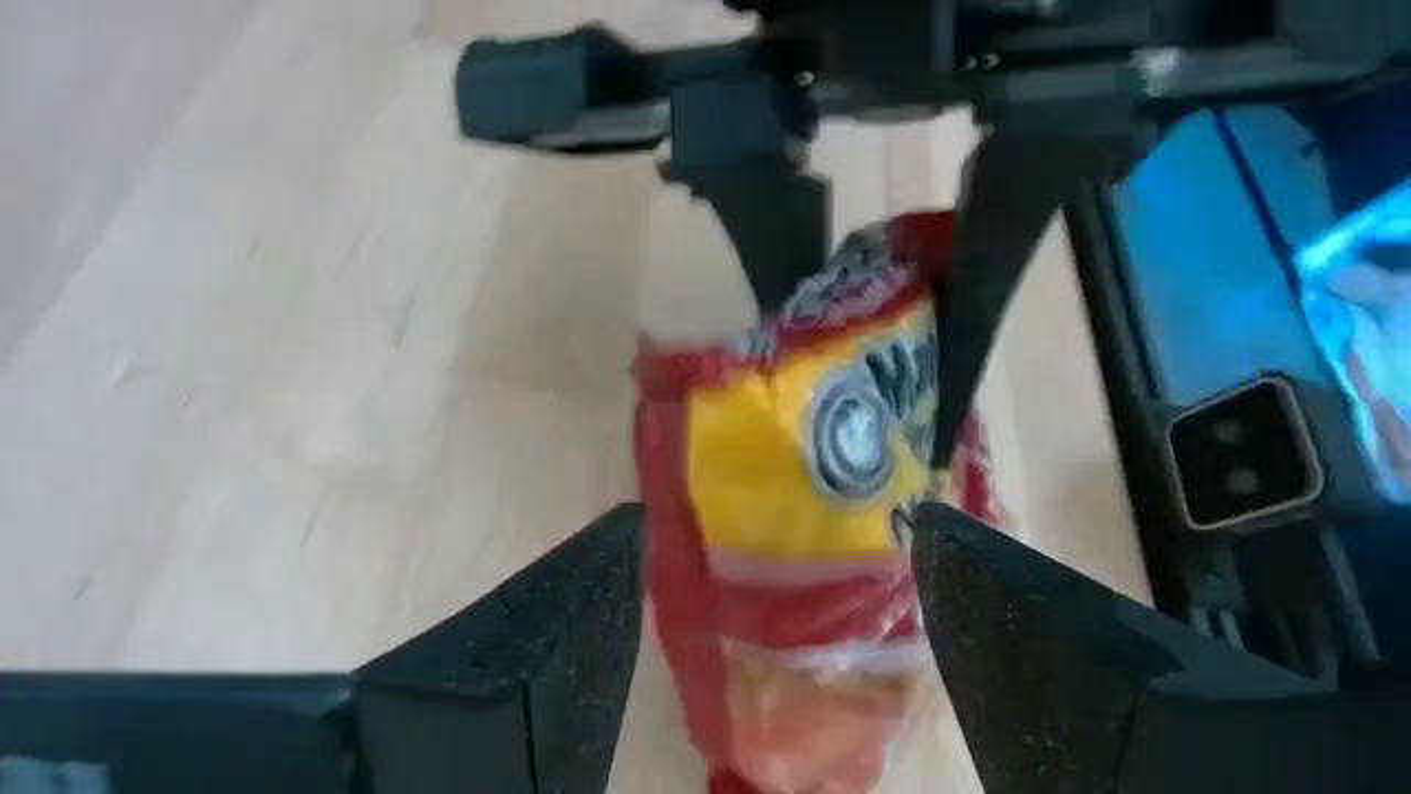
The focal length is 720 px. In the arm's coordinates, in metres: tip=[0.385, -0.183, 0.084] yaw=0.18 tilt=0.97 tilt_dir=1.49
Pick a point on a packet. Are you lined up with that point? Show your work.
Packet: at (816, 466)
Going straight down, the gripper lands at: (743, 560)
Offset right in the image ~ 0.006 m
Offset up in the image ~ 0.011 m
Image right, in the arm's axes = (cos(yaw), sin(yaw)) = (cos(0.18), sin(0.18)) = (0.984, 0.179)
Image up, in the arm's axes = (-sin(yaw), cos(yaw)) = (-0.179, 0.984)
Move = offset right * image right + offset up * image up = 0.006 * (0.984, 0.179) + 0.011 * (-0.179, 0.984) = (0.004, 0.012) m
New position = tip + move = (0.385, -0.183) + (0.004, 0.012) = (0.389, -0.171) m
Distance to move = sqrt(0.004**2 + 0.012**2) = 0.013 m
Lined up (within 0.02 m)? 0.013 < 0.02, so yes
